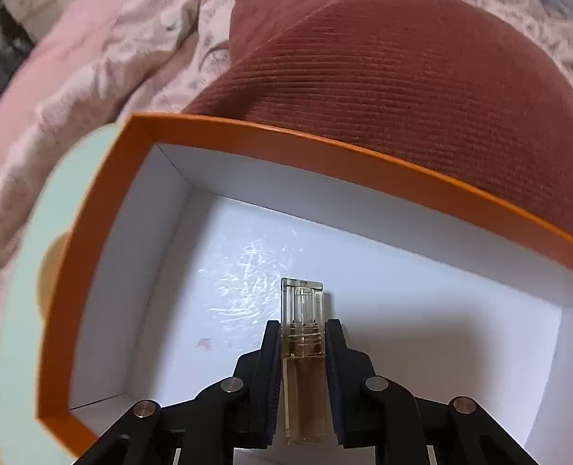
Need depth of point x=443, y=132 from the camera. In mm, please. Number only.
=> 112
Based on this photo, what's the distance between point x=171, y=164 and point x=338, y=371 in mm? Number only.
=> 111
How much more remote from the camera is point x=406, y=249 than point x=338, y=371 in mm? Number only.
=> 52
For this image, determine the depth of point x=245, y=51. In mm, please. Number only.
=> 176
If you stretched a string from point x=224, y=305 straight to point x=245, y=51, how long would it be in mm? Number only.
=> 171
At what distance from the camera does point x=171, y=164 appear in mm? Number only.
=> 124
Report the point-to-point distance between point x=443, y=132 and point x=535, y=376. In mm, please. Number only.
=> 150
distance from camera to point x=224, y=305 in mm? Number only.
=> 133
